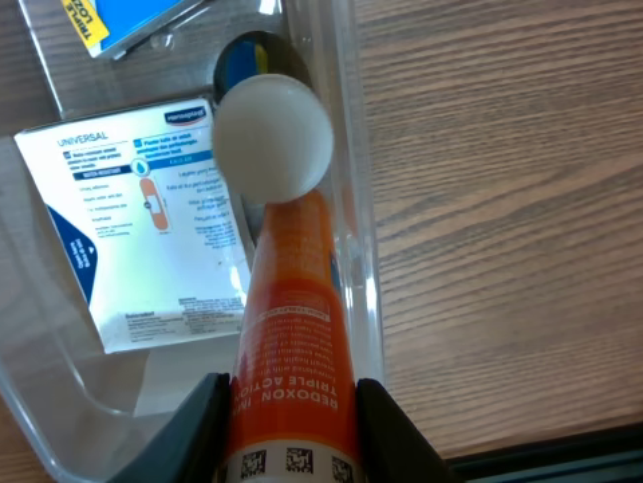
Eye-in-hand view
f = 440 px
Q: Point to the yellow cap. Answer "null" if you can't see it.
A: null
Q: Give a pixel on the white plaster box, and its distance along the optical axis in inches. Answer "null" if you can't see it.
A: (134, 230), 7.2 inches
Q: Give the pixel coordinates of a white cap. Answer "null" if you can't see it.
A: (272, 138)
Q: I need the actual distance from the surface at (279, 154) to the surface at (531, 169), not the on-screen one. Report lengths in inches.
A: around 7.2 inches
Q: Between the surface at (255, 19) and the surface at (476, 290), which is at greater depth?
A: the surface at (476, 290)
